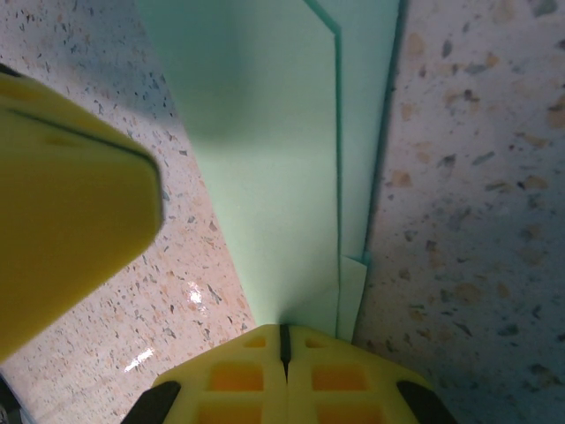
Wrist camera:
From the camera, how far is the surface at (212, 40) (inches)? Its depth is about 3 in.
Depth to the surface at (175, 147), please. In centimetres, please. The depth is 10 cm.
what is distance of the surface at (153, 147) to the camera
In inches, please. Roughly 4 in from the viewpoint.
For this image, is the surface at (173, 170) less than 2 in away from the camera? No.
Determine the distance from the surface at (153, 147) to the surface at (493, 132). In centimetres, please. 9 cm
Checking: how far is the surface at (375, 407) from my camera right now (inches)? Its depth is about 2 in.
